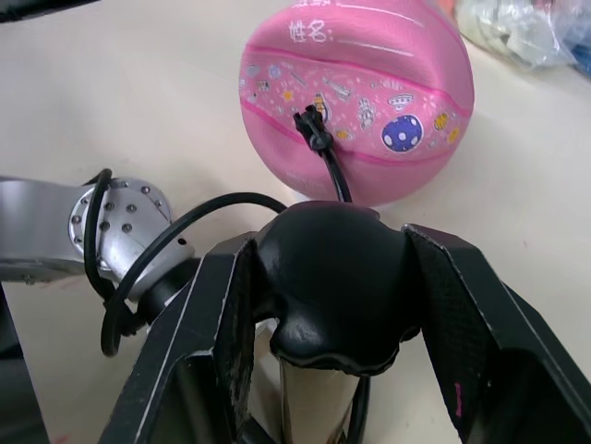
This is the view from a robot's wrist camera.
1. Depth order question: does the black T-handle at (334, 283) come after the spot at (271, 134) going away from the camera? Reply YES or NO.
NO
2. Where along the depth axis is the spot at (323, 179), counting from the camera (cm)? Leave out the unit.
27.7
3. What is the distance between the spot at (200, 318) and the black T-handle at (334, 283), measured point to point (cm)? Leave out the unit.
3.0
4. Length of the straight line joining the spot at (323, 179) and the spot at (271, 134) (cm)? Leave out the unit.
5.6
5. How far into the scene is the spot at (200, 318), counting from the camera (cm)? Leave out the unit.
6.2
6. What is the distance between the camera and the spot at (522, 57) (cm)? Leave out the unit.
46.2
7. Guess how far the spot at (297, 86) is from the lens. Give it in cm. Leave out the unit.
26.0
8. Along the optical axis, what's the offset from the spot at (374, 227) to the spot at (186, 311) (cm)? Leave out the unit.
-2.7
